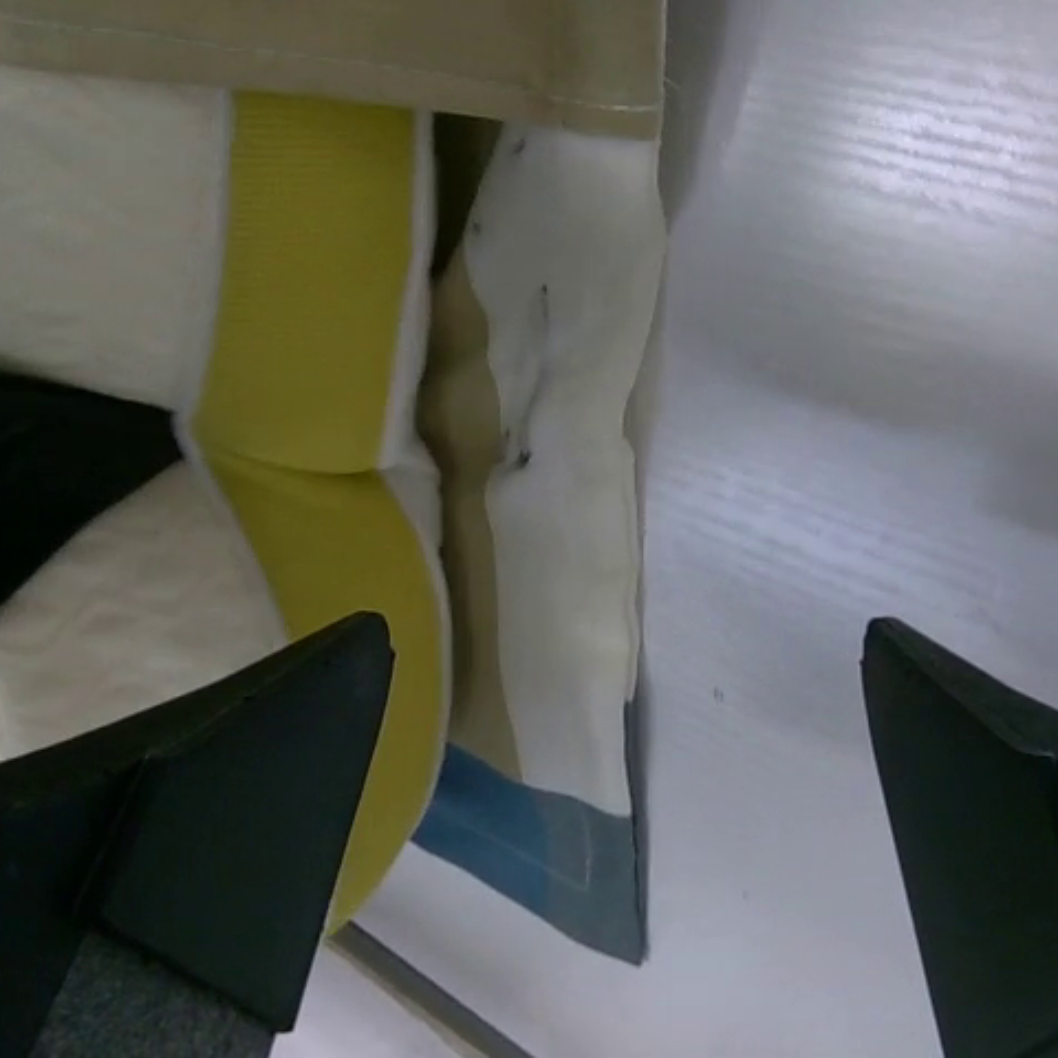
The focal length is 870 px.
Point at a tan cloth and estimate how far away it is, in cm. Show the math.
Location: (576, 65)
Edges: (47, 69), (660, 69)
Apparent span = 660 − 47 = 613 px
True span ≈ 10.7 cm
Depth = focal length × true span ÷ apparent span = 870 × 10.7 ÷ 613 = 15.2 cm
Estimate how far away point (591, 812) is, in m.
0.26
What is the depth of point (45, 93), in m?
0.15
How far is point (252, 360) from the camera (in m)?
0.18
